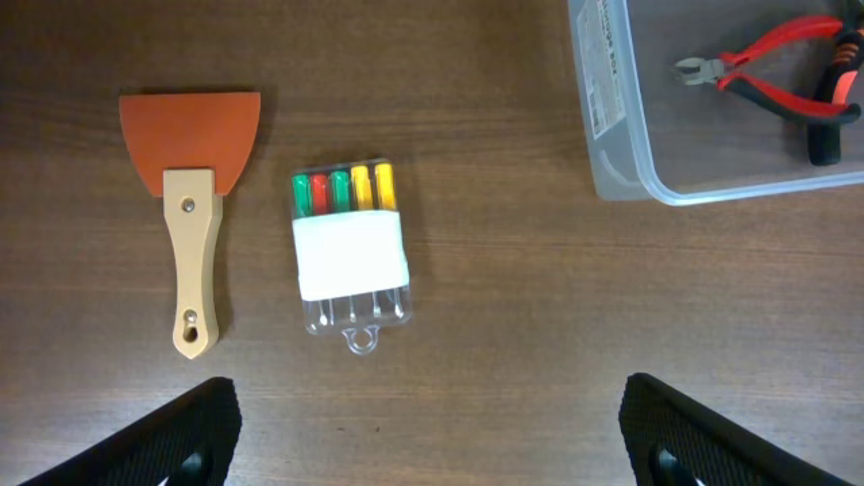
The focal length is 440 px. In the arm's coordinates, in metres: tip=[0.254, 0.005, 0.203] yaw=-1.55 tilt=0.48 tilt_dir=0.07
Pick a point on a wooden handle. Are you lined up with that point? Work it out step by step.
Wooden handle: at (193, 203)
Spot straight below the gripper: (438, 300)
Gap right in the image ≈ -0.168 m
Gap up in the image ≈ 0.066 m
Image right, in the arm's axes = (cos(yaw), sin(yaw)) = (cos(-1.55), sin(-1.55)) = (0.021, -1.000)
Image up, in the arm's axes = (-sin(yaw), cos(yaw)) = (1.000, 0.021)
Move = gap right × image right + gap up × image up = -0.168 × (0.021, -1.000) + 0.066 × (1.000, 0.021) = (0.062, 0.169) m
Goal = tip + move = (0.254, 0.005) + (0.062, 0.169) = (0.316, 0.174) m
Length of the move = √(0.062² + 0.169²) = 0.180 m
Lined up (within 0.02 m)? 0.180 ≥ 0.02, so no
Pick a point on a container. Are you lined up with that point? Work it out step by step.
Container: at (353, 265)
Spot straight below the gripper: (438, 300)
Gap right in the image ≈ -0.054 m
Gap up in the image ≈ 0.025 m
Image right, in the arm's axes = (cos(yaw), sin(yaw)) = (cos(-1.55), sin(-1.55)) = (0.021, -1.000)
Image up, in the arm's axes = (-sin(yaw), cos(yaw)) = (1.000, 0.021)
Move = gap right × image right + gap up × image up = -0.054 × (0.021, -1.000) + 0.025 × (1.000, 0.021) = (0.024, 0.055) m
Goal = tip + move = (0.254, 0.005) + (0.024, 0.055) = (0.278, 0.060) m
Length of the move = √(0.024² + 0.055²) = 0.060 m
Lined up (within 0.02 m)? 0.060 ≥ 0.02, so no
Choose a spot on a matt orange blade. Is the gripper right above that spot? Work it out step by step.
Matt orange blade: at (186, 130)
Spot straight below the gripper: (438, 300)
Gap right in the image ≈ -0.174 m
Gap up in the image ≈ 0.116 m
Image right, in the arm's axes = (cos(yaw), sin(yaw)) = (cos(-1.55), sin(-1.55)) = (0.021, -1.000)
Image up, in the arm's axes = (-sin(yaw), cos(yaw)) = (1.000, 0.021)
Move = gap right × image right + gap up × image up = -0.174 × (0.021, -1.000) + 0.116 × (1.000, 0.021) = (0.112, 0.176) m
Goal = tip + move = (0.254, 0.005) + (0.112, 0.176) = (0.366, 0.181) m
Length of the move = √(0.112² + 0.176²) = 0.209 m
Lined up (within 0.02 m)? 0.209 ≥ 0.02, so no
